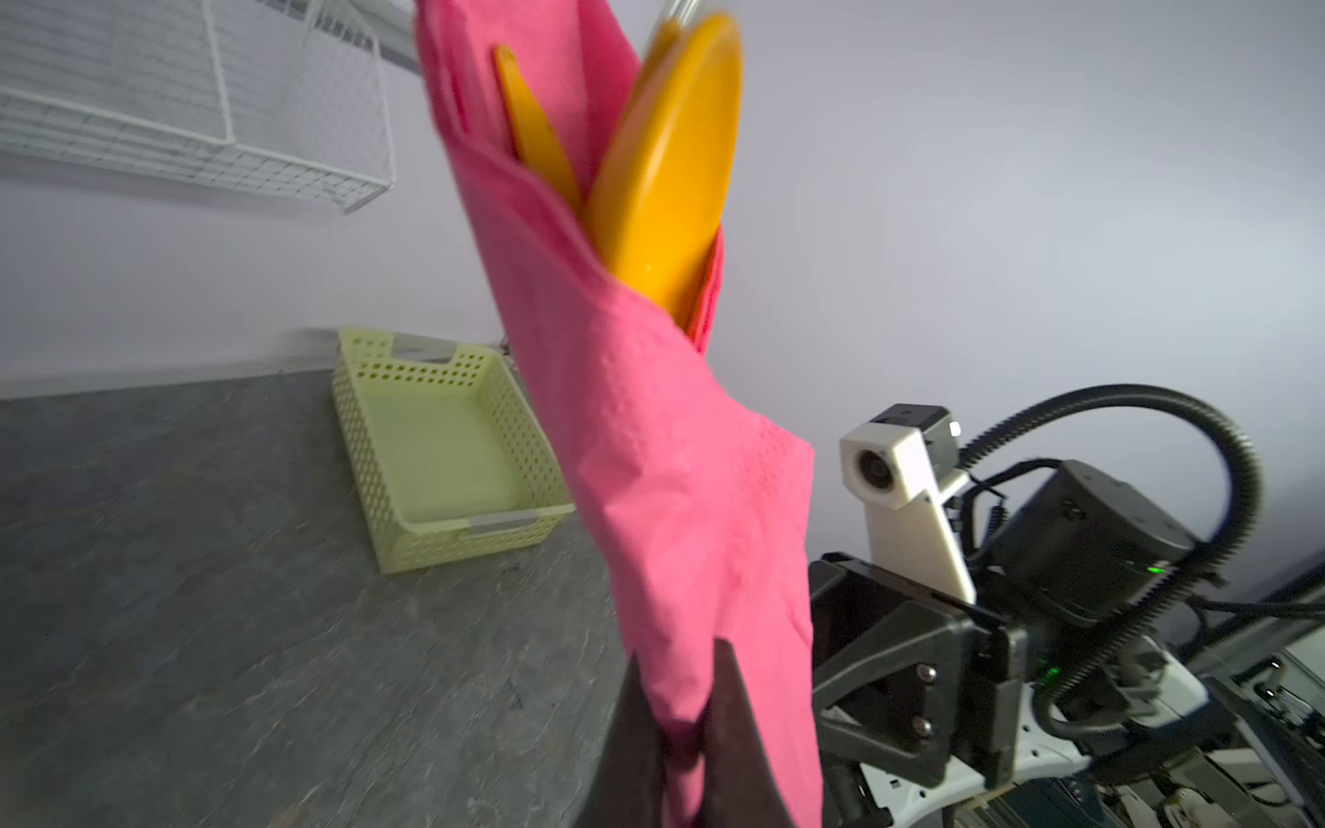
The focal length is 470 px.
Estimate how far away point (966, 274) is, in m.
0.60
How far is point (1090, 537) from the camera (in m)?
0.22
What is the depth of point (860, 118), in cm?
62.6
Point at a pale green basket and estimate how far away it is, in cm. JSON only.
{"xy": [457, 472], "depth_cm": 60.9}
